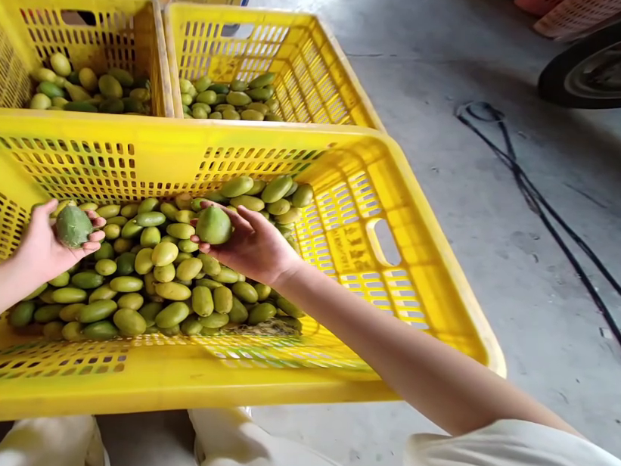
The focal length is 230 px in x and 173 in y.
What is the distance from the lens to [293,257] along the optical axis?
28.5cm

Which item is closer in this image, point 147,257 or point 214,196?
point 147,257

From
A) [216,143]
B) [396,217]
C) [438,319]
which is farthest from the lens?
[396,217]

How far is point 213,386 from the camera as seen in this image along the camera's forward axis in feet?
0.612

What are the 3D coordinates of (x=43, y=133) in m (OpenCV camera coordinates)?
(-0.310, -0.184, 0.194)

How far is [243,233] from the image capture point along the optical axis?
304 mm

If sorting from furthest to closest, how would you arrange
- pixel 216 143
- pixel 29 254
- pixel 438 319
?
pixel 438 319
pixel 216 143
pixel 29 254

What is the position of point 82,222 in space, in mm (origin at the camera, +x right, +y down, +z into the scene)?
(-227, -19, 186)

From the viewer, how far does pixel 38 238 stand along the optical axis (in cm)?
14.4

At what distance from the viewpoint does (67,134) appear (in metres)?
0.213

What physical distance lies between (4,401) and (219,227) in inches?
11.20

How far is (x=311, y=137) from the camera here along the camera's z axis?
39.7cm

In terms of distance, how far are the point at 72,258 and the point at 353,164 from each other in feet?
1.502

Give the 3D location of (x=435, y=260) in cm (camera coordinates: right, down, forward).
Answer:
(12.2, 4.3, 39.0)

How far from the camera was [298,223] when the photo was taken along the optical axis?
1.875 feet

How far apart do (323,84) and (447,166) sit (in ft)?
1.992

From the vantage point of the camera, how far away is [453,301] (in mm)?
375

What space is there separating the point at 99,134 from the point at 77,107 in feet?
1.054

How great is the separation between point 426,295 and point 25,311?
61.1 cm

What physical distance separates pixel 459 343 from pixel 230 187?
376mm

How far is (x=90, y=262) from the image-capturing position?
0.357 metres

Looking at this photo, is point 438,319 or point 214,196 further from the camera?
point 214,196

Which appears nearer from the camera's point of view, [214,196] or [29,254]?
[29,254]
